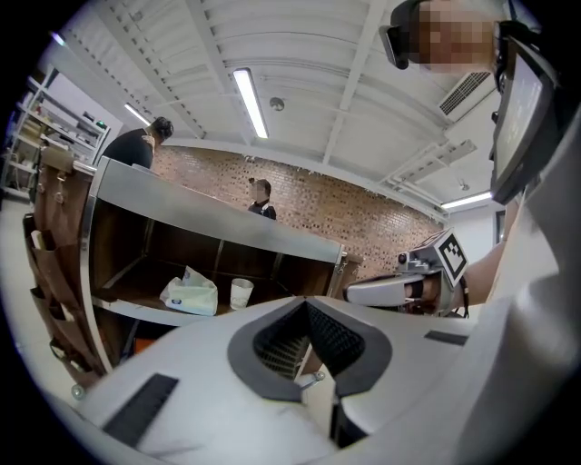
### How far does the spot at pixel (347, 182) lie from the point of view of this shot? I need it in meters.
Estimated at 2.45 m.

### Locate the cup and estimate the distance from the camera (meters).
(241, 293), 0.38 m

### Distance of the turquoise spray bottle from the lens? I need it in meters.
There isn't a turquoise spray bottle in this view.

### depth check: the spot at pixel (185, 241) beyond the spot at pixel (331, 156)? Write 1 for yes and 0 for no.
0

